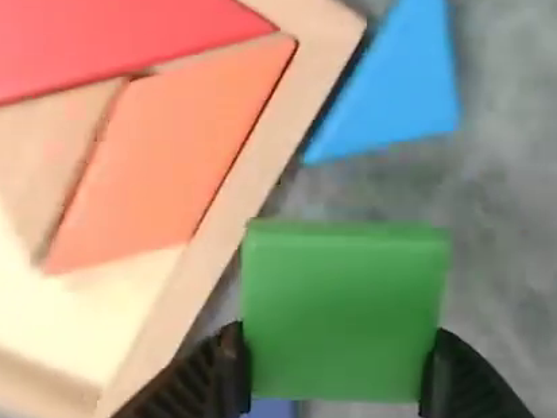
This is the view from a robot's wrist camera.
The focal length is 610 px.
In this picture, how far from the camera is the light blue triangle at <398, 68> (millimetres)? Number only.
129
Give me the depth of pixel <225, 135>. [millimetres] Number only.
133
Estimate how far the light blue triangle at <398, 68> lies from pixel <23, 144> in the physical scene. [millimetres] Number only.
80
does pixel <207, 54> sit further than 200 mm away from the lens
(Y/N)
N.
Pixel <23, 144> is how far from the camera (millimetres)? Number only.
133
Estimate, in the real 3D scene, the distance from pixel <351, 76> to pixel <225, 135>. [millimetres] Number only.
30
